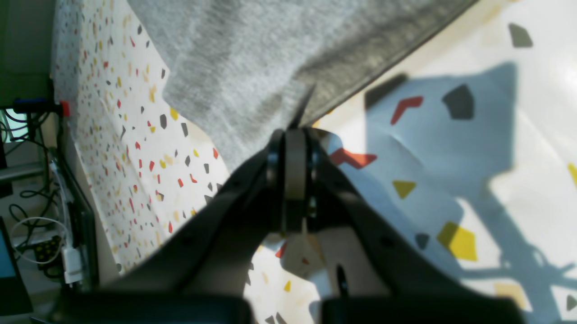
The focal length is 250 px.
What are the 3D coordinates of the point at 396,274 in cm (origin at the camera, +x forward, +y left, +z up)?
(5.4, -2.3, -2.4)

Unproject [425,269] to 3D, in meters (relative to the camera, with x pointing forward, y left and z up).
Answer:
(0.057, -0.031, -0.025)

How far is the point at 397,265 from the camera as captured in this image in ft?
0.186

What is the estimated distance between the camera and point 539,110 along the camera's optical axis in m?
0.072

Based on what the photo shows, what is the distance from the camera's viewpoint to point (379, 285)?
56mm

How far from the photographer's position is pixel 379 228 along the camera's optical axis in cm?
6.7

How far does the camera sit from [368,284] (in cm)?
6.1

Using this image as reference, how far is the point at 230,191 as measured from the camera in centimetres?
8.1

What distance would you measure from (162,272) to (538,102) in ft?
0.366

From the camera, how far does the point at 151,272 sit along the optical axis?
0.053m

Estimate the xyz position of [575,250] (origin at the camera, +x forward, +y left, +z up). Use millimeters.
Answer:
(72, -86, -26)

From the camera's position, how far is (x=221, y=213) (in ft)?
0.233

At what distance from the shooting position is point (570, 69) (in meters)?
0.066
